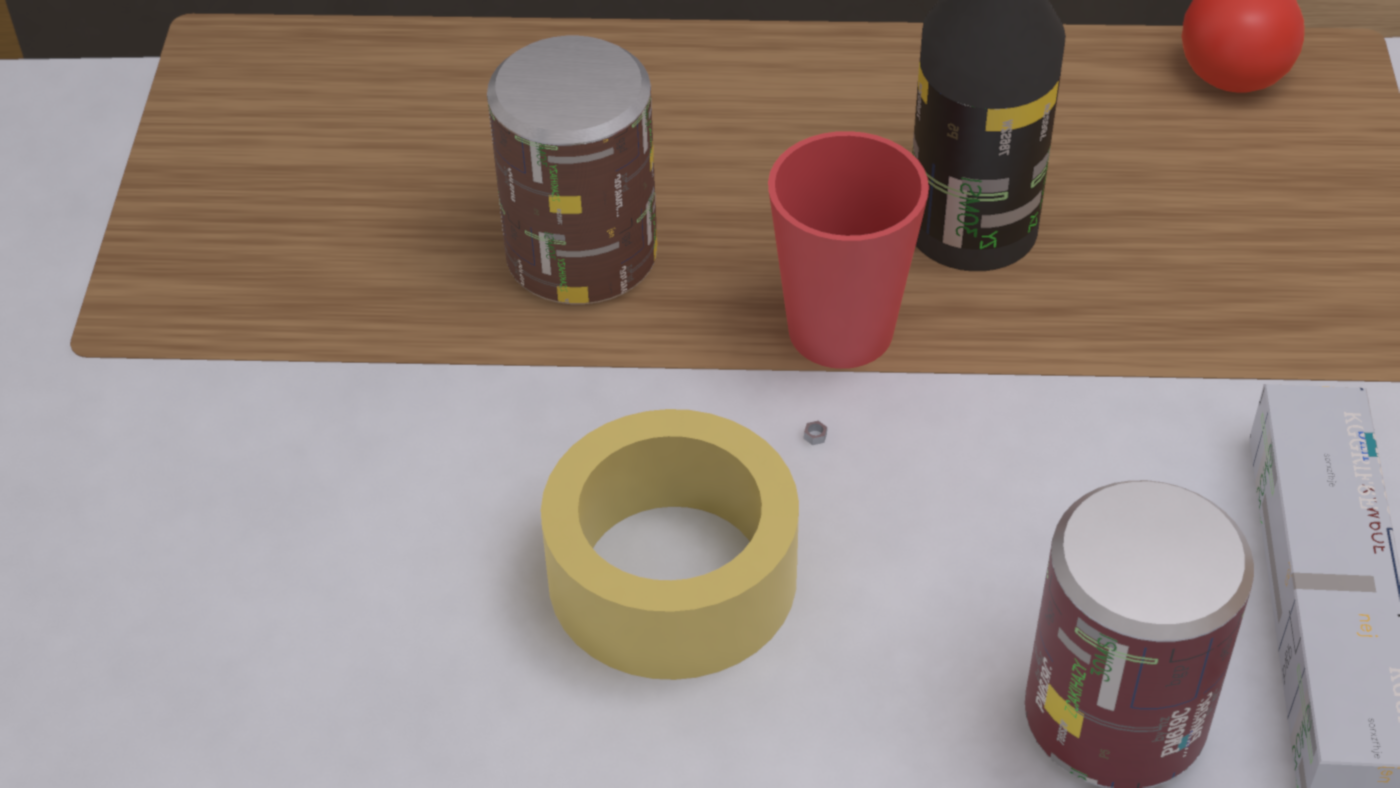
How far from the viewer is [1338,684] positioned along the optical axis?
83.9cm

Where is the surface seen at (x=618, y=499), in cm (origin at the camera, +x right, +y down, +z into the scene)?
(-3.5, 4.6, 93.4)

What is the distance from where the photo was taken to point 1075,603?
783mm

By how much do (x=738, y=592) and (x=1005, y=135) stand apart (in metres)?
0.26

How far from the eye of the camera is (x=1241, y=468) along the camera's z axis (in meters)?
0.96

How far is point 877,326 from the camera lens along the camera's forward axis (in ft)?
3.23

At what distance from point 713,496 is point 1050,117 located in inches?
9.33

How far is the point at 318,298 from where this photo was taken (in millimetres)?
1038

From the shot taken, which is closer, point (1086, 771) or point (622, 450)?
point (1086, 771)

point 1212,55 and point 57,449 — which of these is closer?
point 57,449

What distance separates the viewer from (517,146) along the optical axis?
96.2 centimetres

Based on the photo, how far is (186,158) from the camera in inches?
43.54

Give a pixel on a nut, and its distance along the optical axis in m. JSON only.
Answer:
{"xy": [815, 427], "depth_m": 0.977}

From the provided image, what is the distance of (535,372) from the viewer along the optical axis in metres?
1.00

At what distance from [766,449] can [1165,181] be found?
29.9 cm

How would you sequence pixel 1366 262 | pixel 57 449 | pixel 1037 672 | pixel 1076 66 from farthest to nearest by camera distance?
pixel 1076 66
pixel 1366 262
pixel 57 449
pixel 1037 672

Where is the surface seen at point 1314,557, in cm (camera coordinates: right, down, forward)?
(25.1, 6.7, 88.0)

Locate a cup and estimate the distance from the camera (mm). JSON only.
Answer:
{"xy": [841, 271], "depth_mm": 943}

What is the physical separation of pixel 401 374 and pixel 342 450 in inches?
2.02
